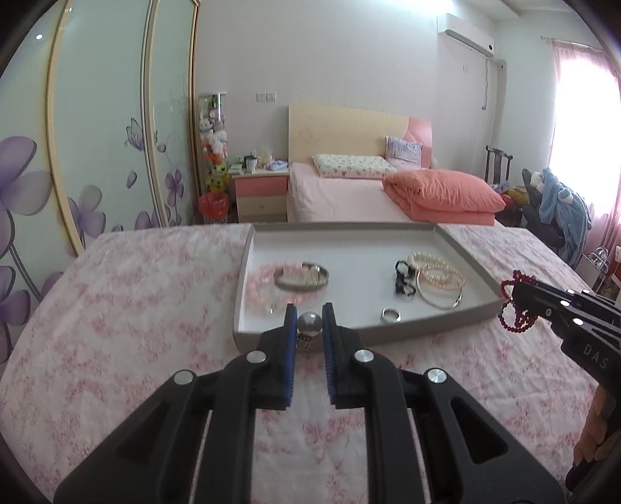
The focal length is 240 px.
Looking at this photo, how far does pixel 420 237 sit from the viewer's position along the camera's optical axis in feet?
1.287

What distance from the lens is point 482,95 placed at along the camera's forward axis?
6.070 feet

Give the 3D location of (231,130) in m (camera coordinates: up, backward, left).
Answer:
(1.118, -1.885, 0.707)

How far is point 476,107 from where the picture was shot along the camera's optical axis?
194.6 cm

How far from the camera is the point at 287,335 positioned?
0.089 metres

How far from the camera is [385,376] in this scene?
6.4 cm

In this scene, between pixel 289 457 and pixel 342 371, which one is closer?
pixel 342 371

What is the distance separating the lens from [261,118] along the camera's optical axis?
187.8 centimetres

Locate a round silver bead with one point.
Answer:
(310, 323)

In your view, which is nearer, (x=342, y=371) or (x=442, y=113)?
(x=342, y=371)

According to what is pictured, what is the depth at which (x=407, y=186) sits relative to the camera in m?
1.266

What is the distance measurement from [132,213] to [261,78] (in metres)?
1.575

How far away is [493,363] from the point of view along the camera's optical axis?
0.183 meters

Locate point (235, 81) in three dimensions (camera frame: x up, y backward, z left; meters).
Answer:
(1.528, -1.638, 0.659)

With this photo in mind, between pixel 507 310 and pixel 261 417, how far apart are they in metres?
0.338

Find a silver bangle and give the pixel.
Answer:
(301, 280)

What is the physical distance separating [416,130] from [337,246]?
2312mm

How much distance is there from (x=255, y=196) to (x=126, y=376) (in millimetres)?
1871

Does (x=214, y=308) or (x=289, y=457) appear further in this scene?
(x=214, y=308)
